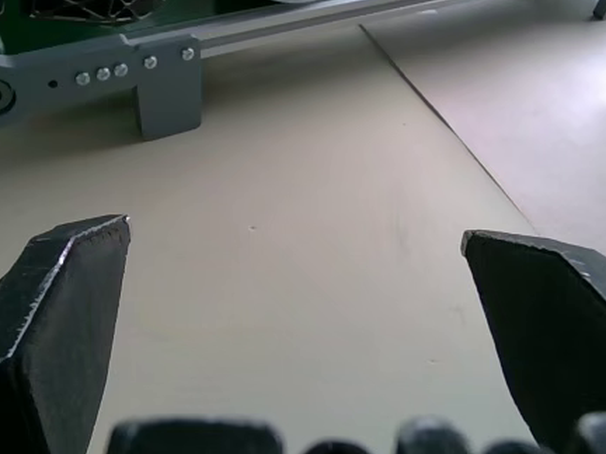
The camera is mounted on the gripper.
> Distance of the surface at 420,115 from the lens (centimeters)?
39.2 cm.
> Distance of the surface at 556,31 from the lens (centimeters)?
50.1 cm.
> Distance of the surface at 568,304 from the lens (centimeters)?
7.5 cm.
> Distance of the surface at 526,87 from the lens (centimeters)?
43.3 cm.
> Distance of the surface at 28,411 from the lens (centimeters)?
5.8 cm.
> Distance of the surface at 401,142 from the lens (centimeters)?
36.8 cm.
